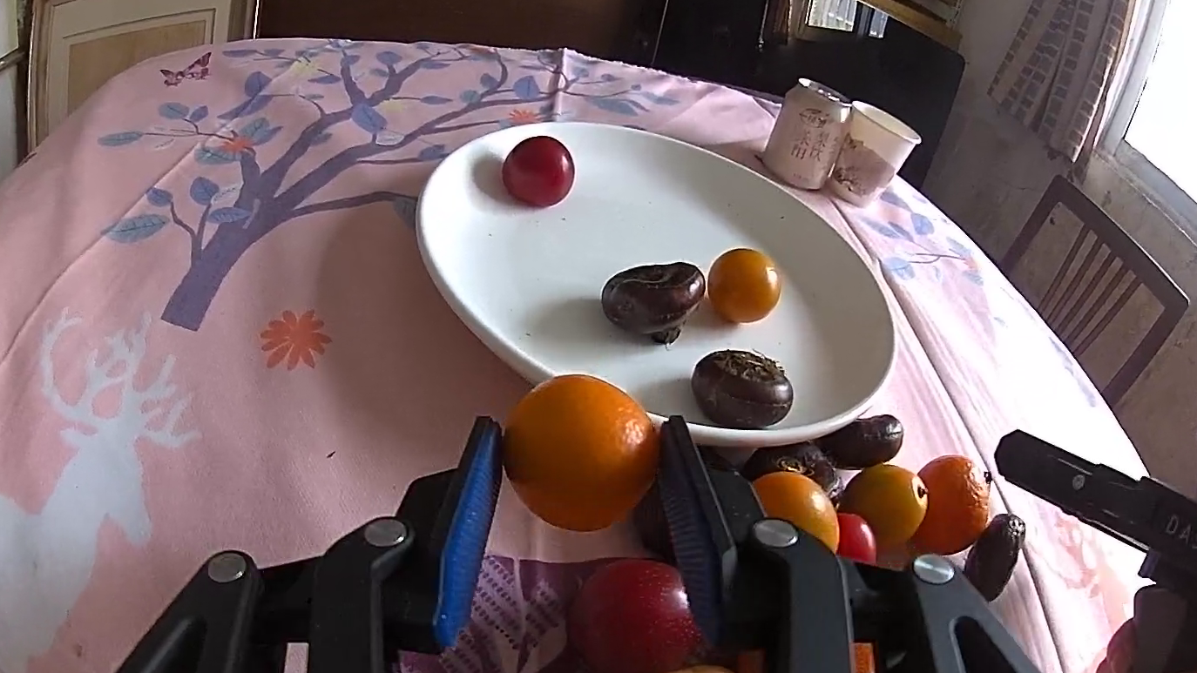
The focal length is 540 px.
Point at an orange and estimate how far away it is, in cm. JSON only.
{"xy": [582, 445], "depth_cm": 11.1}
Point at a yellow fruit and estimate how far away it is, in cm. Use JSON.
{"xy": [887, 496], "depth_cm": 17.2}
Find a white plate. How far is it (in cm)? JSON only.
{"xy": [524, 276], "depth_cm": 25.9}
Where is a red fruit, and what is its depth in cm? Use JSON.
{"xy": [630, 626], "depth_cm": 12.2}
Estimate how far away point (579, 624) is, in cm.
13.0
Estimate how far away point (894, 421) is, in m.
0.201
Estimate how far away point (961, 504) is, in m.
0.165
